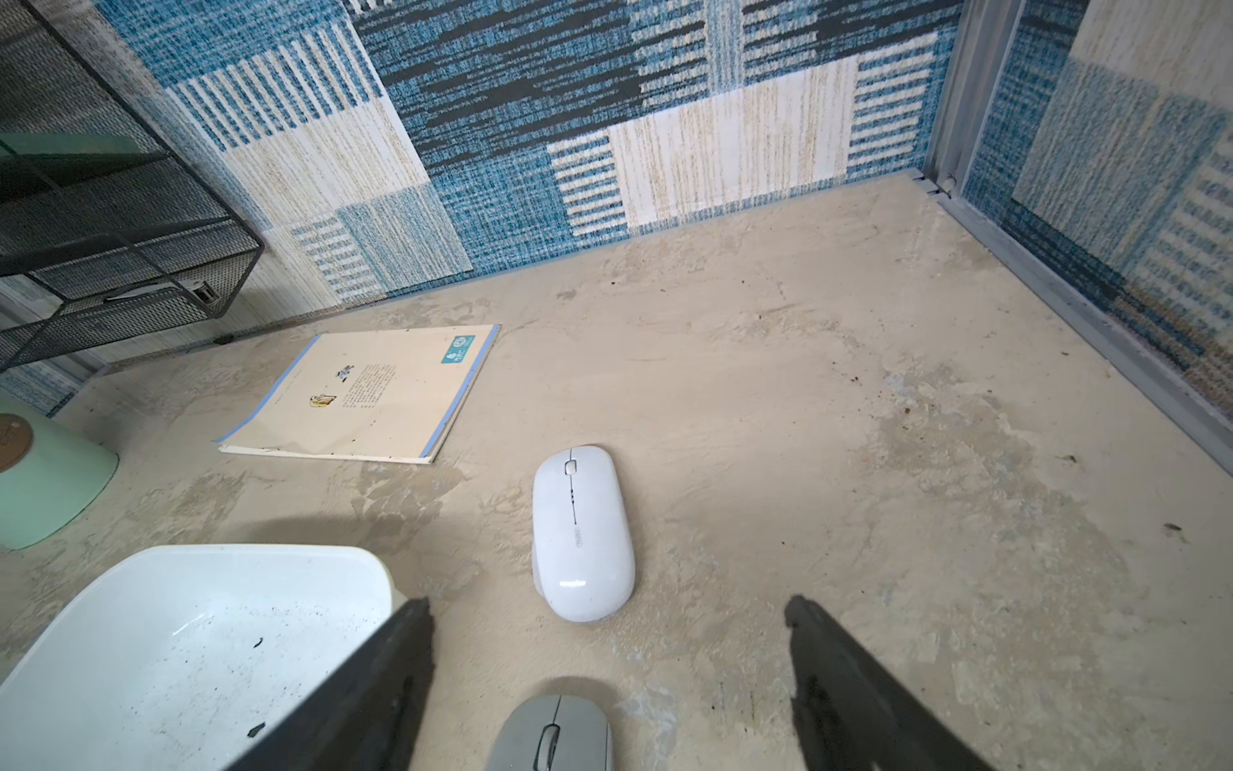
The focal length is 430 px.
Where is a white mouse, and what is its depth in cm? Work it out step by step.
Location: (580, 528)
Edge pixels: (565, 450), (592, 621)
Size in the image = sqrt((592 - 565)^2 + (621 - 450)^2) = 173 px
Real size: about 10.7 cm
Distance from the camera = focal length * real size / size in the image = 430 * 10.7 / 173 = 26.6 cm
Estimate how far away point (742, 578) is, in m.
0.254
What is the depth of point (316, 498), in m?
0.378
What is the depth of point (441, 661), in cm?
26.5
